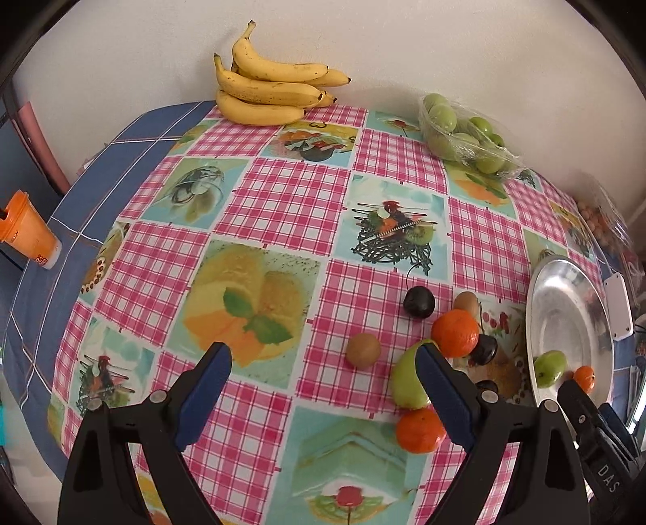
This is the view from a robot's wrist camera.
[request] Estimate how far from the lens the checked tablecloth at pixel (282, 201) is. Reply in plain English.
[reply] It's 258 mm away.
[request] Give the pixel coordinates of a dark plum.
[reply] (420, 301)
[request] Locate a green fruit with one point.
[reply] (405, 384)
